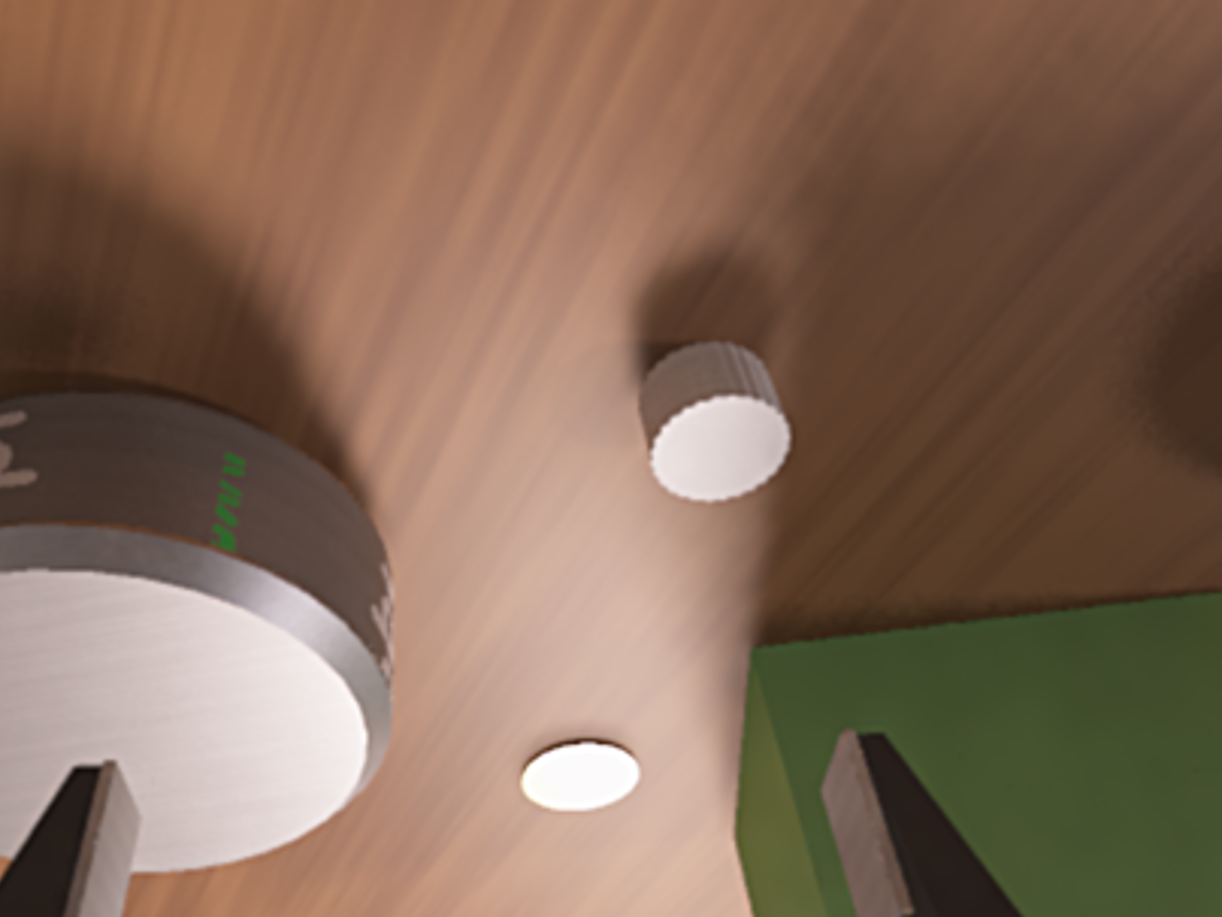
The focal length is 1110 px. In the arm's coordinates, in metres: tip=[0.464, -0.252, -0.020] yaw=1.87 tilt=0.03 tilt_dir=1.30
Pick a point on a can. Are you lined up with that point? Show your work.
Can: at (107, 627)
Spot straight below the gripper: (453, 337)
Offset right in the image ≈ -0.048 m
Offset up in the image ≈ -0.018 m
Image right, in the arm's axes = (cos(yaw), sin(yaw)) = (cos(1.87), sin(1.87)) = (-0.295, 0.956)
Image up, in the arm's axes = (-sin(yaw), cos(yaw)) = (-0.956, -0.295)
Move = offset right × image right + offset up × image up = -0.048 × (-0.295, 0.956) + (-0.018) × (-0.956, -0.295) = (0.031, -0.041) m
Goal = tip + move = (0.464, -0.252) + (0.031, -0.041) = (0.495, -0.293) m
Length of the move = √(0.031² + (-0.041)²) = 0.051 m
Lined up (within 0.02 m)? 0.051 ≥ 0.02, so no
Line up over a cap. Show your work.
Cap: at (712, 422)
Spot straight below the gripper: (453, 337)
Offset right in the image ≈ 0.035 m
Offset up in the image ≈ -0.008 m
Image right, in the arm's axes = (cos(yaw), sin(yaw)) = (cos(1.87), sin(1.87)) = (-0.295, 0.956)
Image up, in the arm's axes = (-sin(yaw), cos(yaw)) = (-0.956, -0.295)
Move = offset right × image right + offset up × image up = 0.035 × (-0.295, 0.956) + (-0.008) × (-0.956, -0.295) = (-0.003, 0.036) m
Goal = tip + move = (0.464, -0.252) + (-0.003, 0.036) = (0.461, -0.216) m
Length of the move = √((-0.003)² + 0.036²) = 0.036 m
Lined up before the move (within 0.02 m)? 0.036 ≥ 0.02, so no
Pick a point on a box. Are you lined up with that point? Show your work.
Box: at (1141, 885)
Spot straight below the gripper: (453, 337)
Offset right in the image ≈ 0.103 m
Offset up in the image ≈ -0.071 m
Image right, in the arm's axes = (cos(yaw), sin(yaw)) = (cos(1.87), sin(1.87)) = (-0.295, 0.956)
Image up, in the arm's axes = (-sin(yaw), cos(yaw)) = (-0.956, -0.295)
Move = offset right × image right + offset up × image up = 0.103 × (-0.295, 0.956) + (-0.071) × (-0.956, -0.295) = (0.037, 0.119) m
Goal = tip + move = (0.464, -0.252) + (0.037, 0.119) = (0.501, -0.133) m
Length of the move = √(0.037² + 0.119²) = 0.125 m
Lined up (within 0.02 m)? 0.125 ≥ 0.02, so no
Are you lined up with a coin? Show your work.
Coin: at (579, 773)
Spot straight below the gripper: (453, 337)
Offset right in the image ≈ 0.021 m
Offset up in the image ≈ -0.114 m
Image right, in the arm's axes = (cos(yaw), sin(yaw)) = (cos(1.87), sin(1.87)) = (-0.295, 0.956)
Image up, in the arm's axes = (-sin(yaw), cos(yaw)) = (-0.956, -0.295)
Move = offset right × image right + offset up × image up = 0.021 × (-0.295, 0.956) + (-0.114) × (-0.956, -0.295) = (0.103, 0.054) m
Goal = tip + move = (0.464, -0.252) + (0.103, 0.054) = (0.567, -0.198) m
Length of the move = √(0.103² + 0.054²) = 0.116 m
Lined up (within 0.02 m)? 0.116 ≥ 0.02, so no
